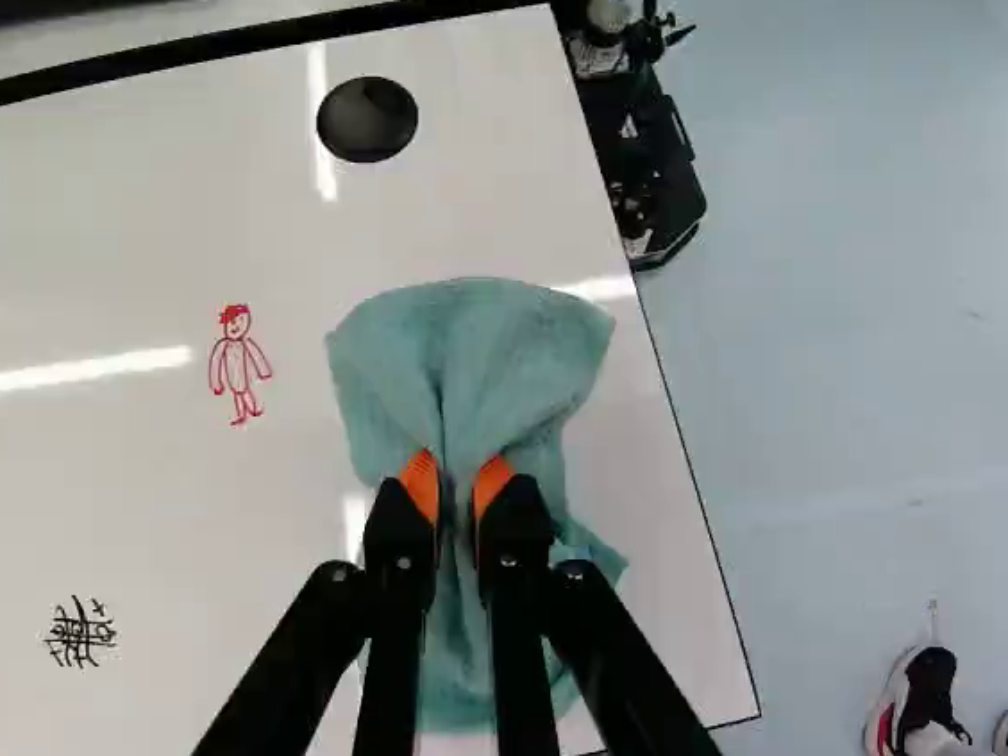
Query: Tell me how far it is between the black scribbled grid and the green towel.
a. 0.338 m
b. 0.168 m
Result: a
Query: need width of the black scribbled grid
a. 0.023 m
b. 0.049 m
c. 0.011 m
Result: b
Query: Which is at less depth: the green towel or the black scribbled grid?
a. the green towel
b. the black scribbled grid
Result: a
